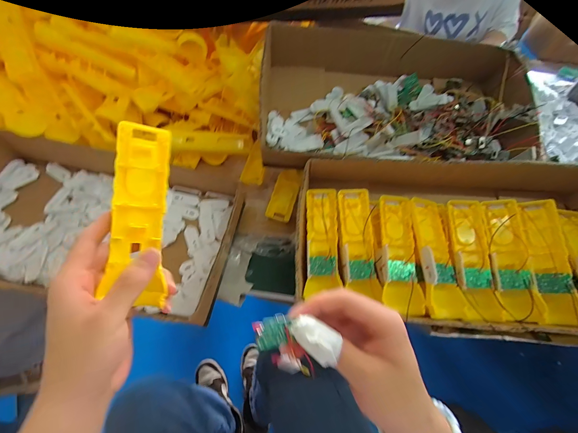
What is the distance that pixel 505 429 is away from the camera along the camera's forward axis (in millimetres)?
1107

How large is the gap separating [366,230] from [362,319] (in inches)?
7.39

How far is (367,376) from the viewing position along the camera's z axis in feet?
0.633

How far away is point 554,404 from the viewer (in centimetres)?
91.5

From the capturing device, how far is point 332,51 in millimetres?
476

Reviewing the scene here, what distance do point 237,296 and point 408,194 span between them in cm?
34.0

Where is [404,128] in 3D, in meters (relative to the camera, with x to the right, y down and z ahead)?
(0.182, -0.140, 0.430)

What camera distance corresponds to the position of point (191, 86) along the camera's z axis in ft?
1.661

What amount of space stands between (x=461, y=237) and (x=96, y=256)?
43.0 centimetres

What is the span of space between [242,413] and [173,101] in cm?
89.8

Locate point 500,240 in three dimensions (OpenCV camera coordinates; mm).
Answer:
(289, 33, 372)

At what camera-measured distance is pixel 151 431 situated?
45.5 cm

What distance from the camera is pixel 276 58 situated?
49.2 centimetres

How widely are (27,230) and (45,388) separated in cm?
34.8

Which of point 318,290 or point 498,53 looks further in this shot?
point 498,53

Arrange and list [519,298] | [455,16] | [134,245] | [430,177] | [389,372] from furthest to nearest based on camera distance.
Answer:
1. [455,16]
2. [430,177]
3. [519,298]
4. [134,245]
5. [389,372]

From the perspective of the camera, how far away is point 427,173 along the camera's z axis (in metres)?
0.416

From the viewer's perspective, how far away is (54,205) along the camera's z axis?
45.2 cm

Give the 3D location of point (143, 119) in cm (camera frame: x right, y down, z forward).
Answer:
(-30.0, -20.1, 56.3)

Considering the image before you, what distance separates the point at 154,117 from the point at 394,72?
0.475 m

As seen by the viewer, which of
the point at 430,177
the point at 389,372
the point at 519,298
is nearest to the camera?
the point at 389,372

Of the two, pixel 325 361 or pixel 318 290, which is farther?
pixel 318 290
